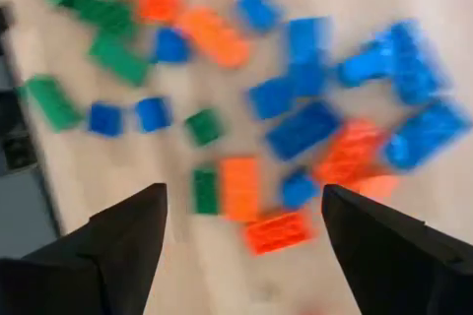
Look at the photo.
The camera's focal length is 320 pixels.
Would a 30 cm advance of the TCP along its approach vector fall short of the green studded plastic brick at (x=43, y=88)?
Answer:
nope
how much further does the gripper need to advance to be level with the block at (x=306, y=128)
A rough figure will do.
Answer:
Approx. 17 cm.
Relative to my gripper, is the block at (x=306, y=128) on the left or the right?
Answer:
That's right.
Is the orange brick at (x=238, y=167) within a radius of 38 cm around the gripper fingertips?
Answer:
yep
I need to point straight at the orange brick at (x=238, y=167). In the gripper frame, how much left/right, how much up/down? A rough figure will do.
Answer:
Shift 1 cm right and 8 cm down.
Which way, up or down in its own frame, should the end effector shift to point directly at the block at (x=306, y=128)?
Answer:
The gripper should go down.
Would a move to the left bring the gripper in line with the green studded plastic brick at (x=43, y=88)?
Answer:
yep
